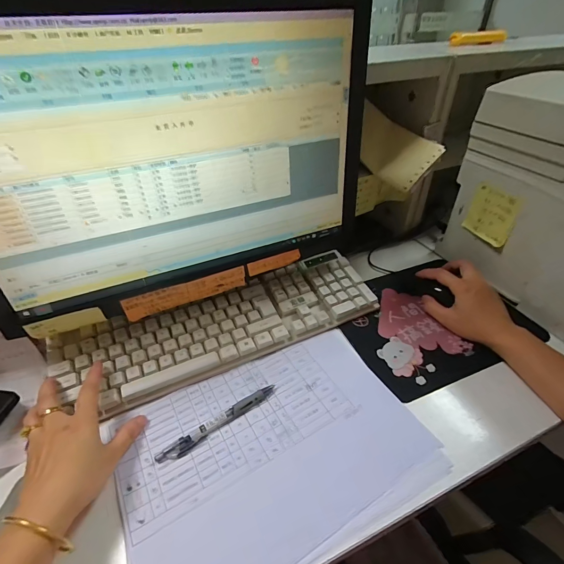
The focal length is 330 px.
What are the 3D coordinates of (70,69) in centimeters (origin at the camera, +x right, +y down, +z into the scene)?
(-17.4, -17.5, 27.5)

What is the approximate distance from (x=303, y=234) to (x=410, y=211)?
263 mm

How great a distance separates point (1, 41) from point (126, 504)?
1.301ft

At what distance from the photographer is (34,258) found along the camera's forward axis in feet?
1.095

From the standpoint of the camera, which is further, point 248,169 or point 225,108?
point 248,169

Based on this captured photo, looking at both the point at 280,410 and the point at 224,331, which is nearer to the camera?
the point at 280,410

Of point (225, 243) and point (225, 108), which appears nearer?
point (225, 108)

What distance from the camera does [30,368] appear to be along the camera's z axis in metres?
0.418

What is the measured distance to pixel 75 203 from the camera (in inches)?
12.80

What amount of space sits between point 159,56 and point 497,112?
418 millimetres

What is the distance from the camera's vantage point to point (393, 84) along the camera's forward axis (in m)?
0.552

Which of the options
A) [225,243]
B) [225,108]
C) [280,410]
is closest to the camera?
[225,108]

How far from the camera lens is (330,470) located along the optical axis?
1.082 feet

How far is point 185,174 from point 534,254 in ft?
1.461

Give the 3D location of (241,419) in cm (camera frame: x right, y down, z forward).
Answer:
(-4.6, 15.4, 37.3)

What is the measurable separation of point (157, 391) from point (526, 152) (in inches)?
20.97

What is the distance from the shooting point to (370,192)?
552 millimetres

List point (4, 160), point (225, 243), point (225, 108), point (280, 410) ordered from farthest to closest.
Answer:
point (225, 243)
point (280, 410)
point (225, 108)
point (4, 160)

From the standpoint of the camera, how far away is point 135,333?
1.392ft

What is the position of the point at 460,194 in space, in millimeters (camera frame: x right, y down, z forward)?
(277, -136, 519)

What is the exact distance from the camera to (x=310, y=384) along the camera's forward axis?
404 mm

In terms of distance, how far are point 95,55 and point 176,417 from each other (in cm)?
35.7

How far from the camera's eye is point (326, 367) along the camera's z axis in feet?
1.388
